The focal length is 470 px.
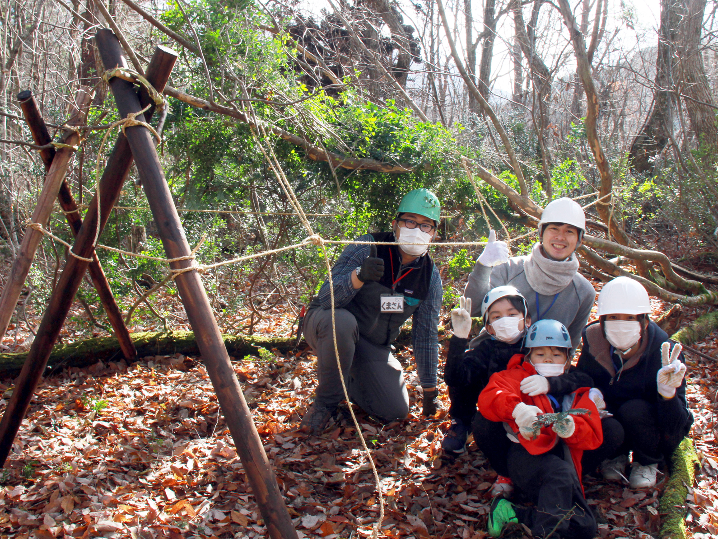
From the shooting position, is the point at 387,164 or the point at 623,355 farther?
the point at 387,164

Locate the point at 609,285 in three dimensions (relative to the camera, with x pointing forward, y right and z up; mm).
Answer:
(2545, 1359, -86)

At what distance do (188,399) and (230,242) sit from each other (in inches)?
85.2

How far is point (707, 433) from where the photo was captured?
314 cm

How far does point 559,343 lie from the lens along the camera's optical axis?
2.39m

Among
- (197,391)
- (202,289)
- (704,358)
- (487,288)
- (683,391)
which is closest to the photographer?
(202,289)

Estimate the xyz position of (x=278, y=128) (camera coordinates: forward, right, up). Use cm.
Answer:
(375, -64, 113)

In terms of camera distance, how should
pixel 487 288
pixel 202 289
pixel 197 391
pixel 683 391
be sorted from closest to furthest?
1. pixel 202 289
2. pixel 683 391
3. pixel 487 288
4. pixel 197 391

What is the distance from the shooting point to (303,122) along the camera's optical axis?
3814 mm

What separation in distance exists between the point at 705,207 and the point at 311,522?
20.5ft

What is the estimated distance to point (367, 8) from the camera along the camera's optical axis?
6.57m

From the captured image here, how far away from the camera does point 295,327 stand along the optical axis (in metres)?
5.36

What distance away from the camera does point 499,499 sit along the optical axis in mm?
2312

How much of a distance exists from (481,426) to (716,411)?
219cm

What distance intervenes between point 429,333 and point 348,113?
75.2 inches

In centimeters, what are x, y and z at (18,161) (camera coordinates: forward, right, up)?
(507, -368, 117)

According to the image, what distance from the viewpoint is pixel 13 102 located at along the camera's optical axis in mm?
4934

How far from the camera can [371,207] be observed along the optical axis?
13.7ft

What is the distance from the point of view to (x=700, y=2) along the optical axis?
6.29m

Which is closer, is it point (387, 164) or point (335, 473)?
point (335, 473)

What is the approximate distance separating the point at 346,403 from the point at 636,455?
1.88 m

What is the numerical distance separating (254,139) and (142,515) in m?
2.43
